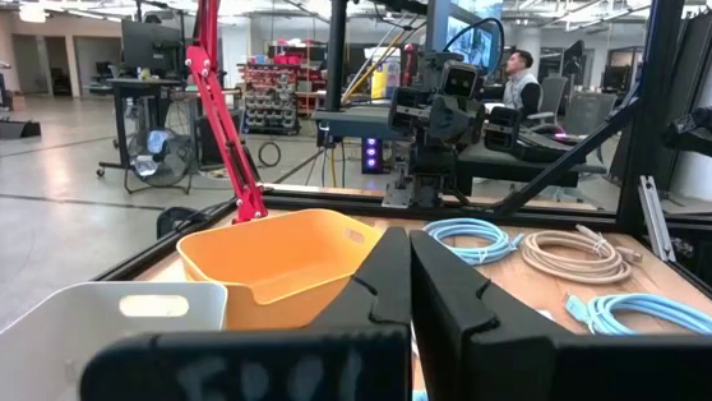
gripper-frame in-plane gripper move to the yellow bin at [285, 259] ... Left: 5.0 in / down: 8.9 in
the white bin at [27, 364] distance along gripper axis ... 5.2 in
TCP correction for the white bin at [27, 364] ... Left: 10.2 in / down: 6.8 in
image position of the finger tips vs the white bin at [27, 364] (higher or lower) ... Higher
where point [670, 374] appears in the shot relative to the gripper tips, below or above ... Below
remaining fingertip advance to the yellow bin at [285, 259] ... 14.3 in
